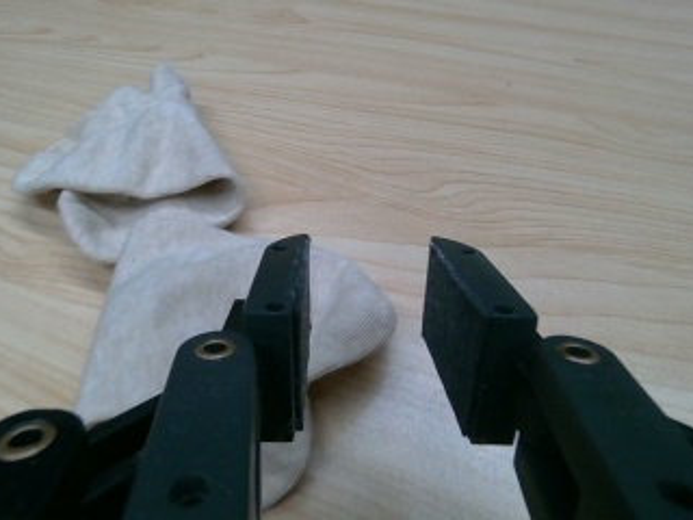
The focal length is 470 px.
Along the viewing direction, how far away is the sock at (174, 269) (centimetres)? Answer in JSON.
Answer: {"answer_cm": 15.5}
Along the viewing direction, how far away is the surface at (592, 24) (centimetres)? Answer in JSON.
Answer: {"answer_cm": 31.7}
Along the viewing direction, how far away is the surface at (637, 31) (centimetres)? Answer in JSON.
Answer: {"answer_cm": 31.2}
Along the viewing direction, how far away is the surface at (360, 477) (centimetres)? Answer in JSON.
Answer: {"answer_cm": 13.7}
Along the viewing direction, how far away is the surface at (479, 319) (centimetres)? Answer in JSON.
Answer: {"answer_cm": 7.7}
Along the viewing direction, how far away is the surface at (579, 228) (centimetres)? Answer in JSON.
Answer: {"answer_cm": 20.1}
